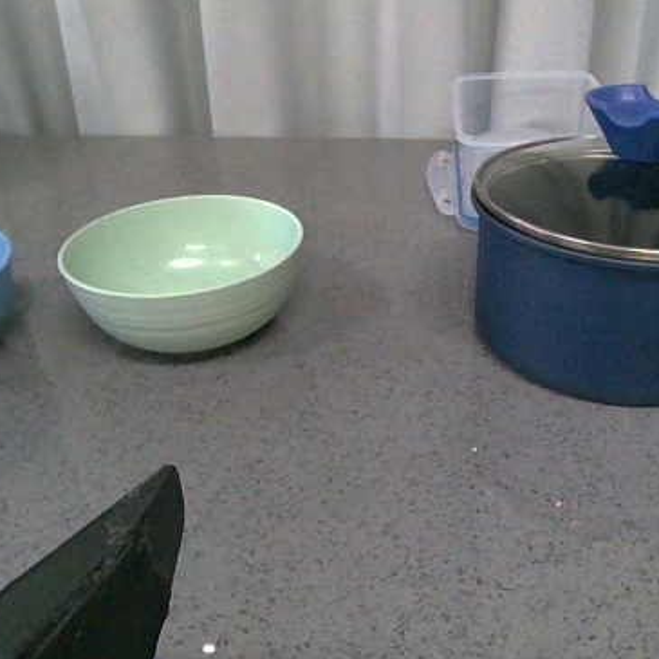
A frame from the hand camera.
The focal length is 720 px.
> What gripper opening do I need for the green bowl?
[A] 162 millimetres
[B] 230 millimetres
[C] 115 millimetres
C
> Which is further into the scene, the dark navy pot or the green bowl?
[A] the green bowl
[B] the dark navy pot
A
